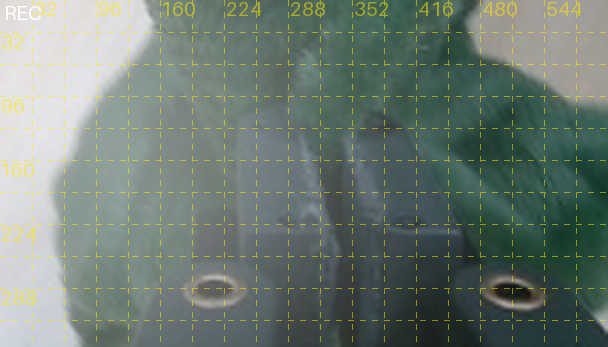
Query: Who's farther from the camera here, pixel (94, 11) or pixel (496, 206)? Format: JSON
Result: {"answer": "pixel (94, 11)"}
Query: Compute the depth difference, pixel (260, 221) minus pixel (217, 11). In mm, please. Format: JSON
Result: {"answer_mm": -27}
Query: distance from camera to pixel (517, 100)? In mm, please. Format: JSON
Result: {"answer_mm": 148}
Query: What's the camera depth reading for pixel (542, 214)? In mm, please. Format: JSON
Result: {"answer_mm": 140}
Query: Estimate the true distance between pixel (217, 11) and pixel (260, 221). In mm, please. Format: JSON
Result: {"answer_mm": 39}
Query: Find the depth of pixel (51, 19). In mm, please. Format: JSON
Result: {"answer_mm": 256}
